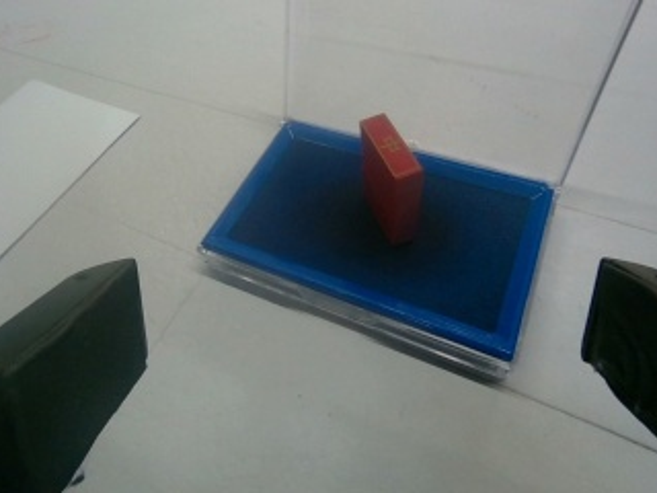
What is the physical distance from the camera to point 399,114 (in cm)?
24.4

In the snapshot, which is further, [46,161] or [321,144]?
[46,161]

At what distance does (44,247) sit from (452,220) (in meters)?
0.202

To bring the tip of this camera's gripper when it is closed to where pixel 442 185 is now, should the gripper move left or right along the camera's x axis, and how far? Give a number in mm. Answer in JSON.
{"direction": "right", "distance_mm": 44}

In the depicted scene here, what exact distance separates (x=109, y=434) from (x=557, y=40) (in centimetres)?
23.9

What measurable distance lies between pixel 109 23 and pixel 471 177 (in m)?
0.305

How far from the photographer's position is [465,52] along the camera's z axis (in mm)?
215

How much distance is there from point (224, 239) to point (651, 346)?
0.517ft

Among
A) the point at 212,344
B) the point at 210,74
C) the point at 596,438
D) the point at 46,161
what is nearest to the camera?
the point at 596,438

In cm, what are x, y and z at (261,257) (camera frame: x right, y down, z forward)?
(-2.8, 0.5, 18.9)

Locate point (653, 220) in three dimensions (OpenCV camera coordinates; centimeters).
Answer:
(14.5, -1.1, 19.9)

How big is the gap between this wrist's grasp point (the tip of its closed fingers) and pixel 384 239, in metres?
0.078

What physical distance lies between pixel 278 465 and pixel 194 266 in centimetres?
9.7

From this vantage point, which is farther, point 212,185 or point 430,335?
point 212,185

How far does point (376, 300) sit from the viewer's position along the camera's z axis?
173mm

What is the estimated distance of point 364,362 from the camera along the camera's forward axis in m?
0.178

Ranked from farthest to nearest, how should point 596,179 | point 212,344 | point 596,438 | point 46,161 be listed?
point 46,161
point 596,179
point 212,344
point 596,438

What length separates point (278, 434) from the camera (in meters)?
0.166

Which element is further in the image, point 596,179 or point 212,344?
point 596,179

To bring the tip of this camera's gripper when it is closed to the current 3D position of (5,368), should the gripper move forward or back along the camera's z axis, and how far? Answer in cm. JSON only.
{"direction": "back", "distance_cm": 5.8}

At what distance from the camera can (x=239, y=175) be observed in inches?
9.38

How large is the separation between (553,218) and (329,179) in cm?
10.4

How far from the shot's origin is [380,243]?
0.615ft

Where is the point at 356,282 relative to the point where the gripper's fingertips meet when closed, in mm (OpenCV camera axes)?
(4, 8, 66)

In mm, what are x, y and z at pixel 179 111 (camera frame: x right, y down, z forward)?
(-91, -83, 272)

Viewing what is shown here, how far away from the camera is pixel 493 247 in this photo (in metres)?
0.182

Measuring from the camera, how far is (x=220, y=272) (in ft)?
0.676
